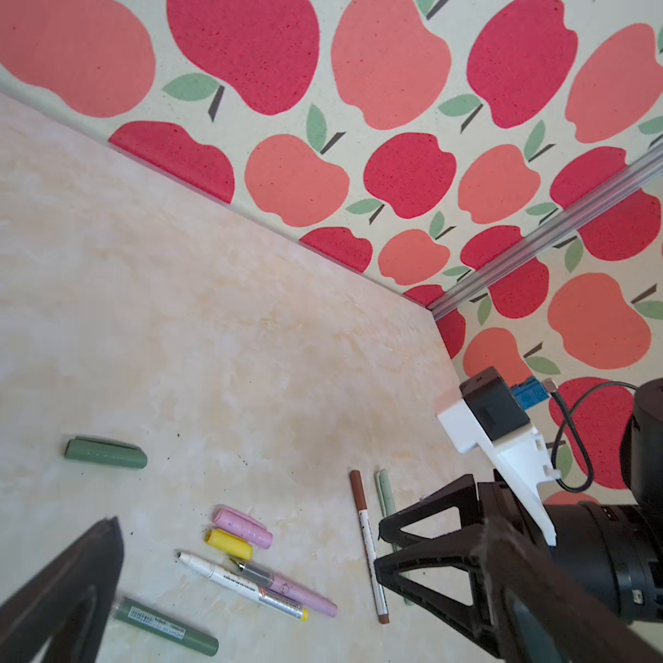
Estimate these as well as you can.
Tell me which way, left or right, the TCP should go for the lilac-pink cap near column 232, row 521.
left
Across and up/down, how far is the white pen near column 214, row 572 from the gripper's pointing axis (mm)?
66mm to the left / 208mm down
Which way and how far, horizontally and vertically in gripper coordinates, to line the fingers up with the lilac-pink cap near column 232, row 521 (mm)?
56mm to the left / 199mm down
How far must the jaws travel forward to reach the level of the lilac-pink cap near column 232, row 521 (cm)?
~15.5cm
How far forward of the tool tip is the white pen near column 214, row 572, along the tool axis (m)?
~0.120m
